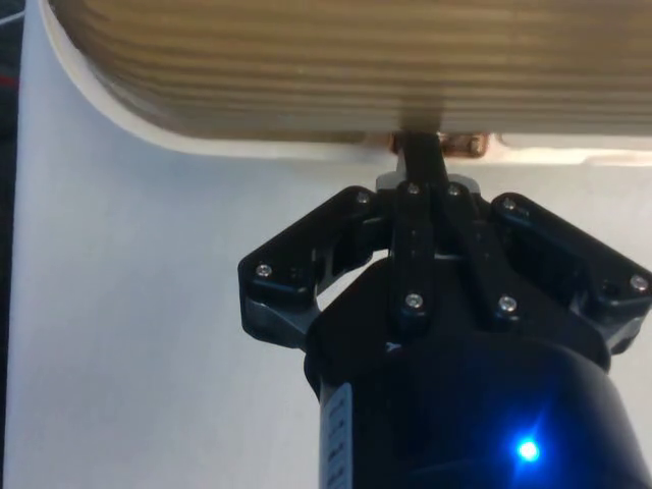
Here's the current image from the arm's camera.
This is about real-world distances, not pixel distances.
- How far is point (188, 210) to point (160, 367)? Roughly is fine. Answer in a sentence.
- Point (160, 367) lies at a distance from point (188, 210) of about 13 centimeters.
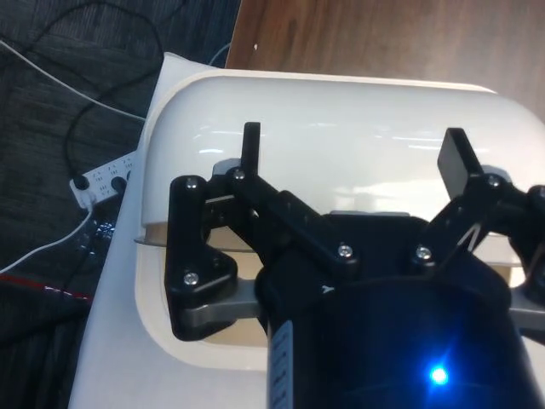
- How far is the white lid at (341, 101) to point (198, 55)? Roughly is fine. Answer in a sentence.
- Point (198, 55) lies at a distance from the white lid at (341, 101) of about 114 centimeters.
